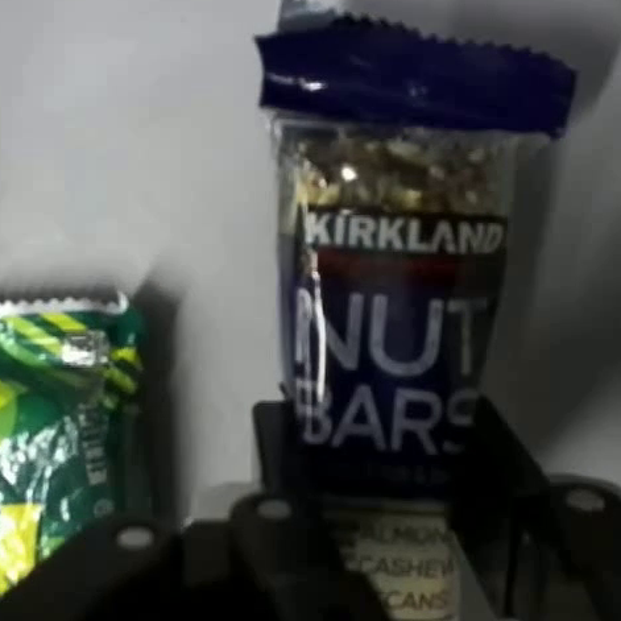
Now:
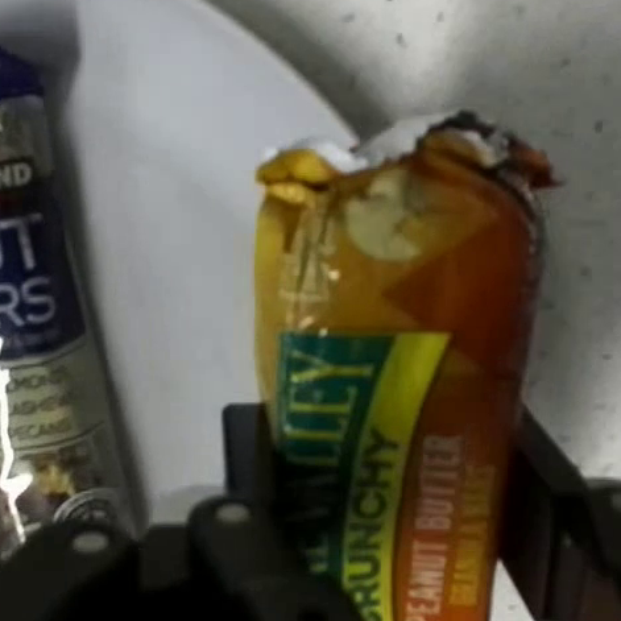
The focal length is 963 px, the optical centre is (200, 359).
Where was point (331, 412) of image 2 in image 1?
out of view
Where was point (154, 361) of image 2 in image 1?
hidden
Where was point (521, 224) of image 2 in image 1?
out of view
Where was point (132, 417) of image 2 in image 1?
hidden
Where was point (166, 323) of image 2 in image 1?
hidden
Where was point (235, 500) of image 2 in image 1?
on the gripper
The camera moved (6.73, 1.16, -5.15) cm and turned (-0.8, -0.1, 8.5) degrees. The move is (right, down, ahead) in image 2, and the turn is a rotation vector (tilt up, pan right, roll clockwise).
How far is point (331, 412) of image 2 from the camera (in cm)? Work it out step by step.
Same point in image 1: out of view, so can't triangulate
Depth by eye ≈ 14.3 cm
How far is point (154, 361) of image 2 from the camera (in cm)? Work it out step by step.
Same point in image 1: hidden, so can't triangulate
Depth by eye ≈ 23.9 cm
